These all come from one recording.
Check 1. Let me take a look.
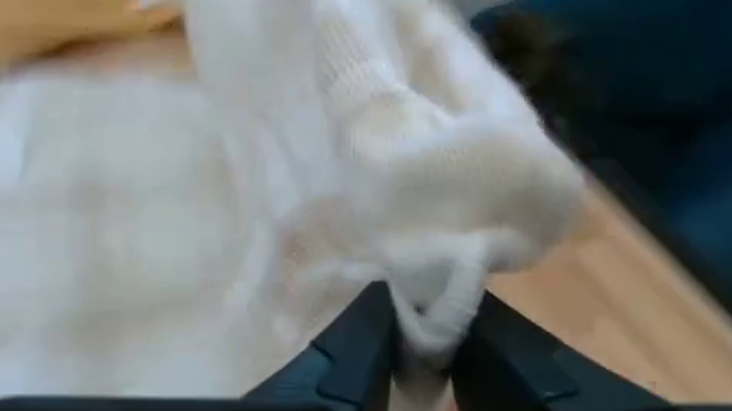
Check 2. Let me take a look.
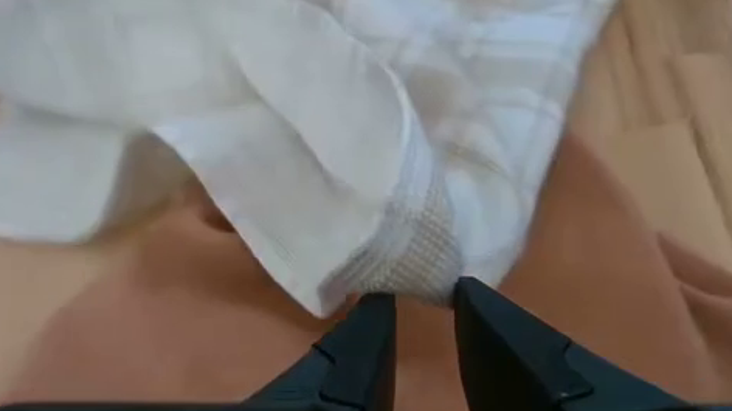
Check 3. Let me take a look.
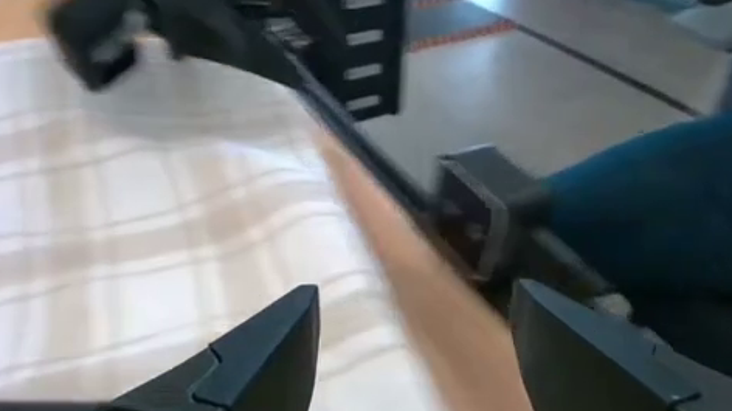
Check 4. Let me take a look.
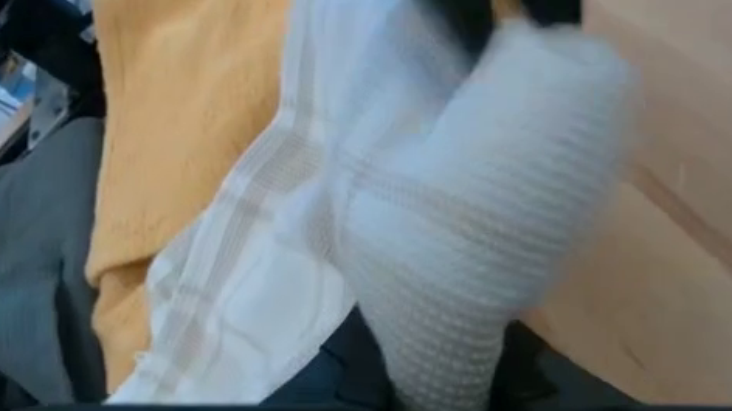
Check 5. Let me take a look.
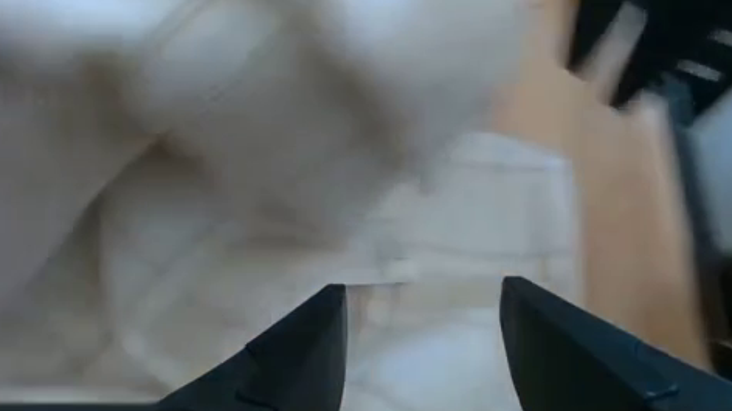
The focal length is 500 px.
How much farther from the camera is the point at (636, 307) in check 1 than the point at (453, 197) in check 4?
0.193 metres
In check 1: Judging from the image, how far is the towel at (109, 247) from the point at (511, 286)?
~0.210 metres
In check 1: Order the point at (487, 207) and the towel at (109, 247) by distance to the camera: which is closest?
the point at (487, 207)
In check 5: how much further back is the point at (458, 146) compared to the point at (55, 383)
~0.098 metres
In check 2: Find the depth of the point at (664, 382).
~0.177 metres
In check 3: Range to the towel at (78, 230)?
~0.251 metres
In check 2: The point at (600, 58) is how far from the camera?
~0.261 metres
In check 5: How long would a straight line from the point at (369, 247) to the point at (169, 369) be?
~0.083 metres
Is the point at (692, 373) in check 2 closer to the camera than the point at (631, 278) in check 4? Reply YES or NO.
NO
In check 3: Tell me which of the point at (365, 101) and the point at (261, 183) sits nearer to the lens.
the point at (261, 183)
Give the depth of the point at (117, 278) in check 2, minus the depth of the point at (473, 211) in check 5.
-0.032 metres
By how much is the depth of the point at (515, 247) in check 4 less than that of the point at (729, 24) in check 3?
0.700 metres
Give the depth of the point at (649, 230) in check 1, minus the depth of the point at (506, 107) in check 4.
0.219 metres
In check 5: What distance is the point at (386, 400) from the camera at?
~0.165 metres
